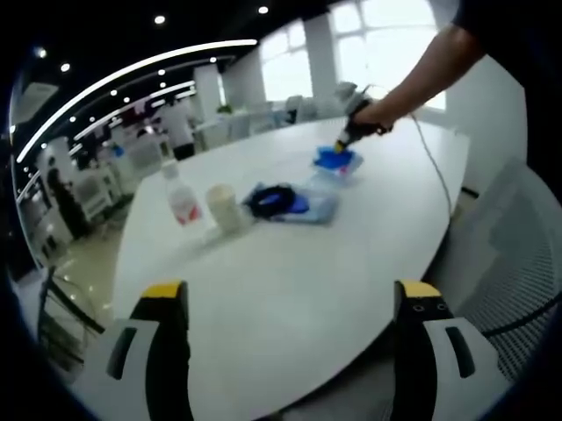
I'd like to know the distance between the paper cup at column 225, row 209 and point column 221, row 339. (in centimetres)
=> 23.4
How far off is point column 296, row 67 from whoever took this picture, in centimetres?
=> 306.6
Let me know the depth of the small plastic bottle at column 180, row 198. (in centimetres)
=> 28.8
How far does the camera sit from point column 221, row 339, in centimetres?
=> 18.8
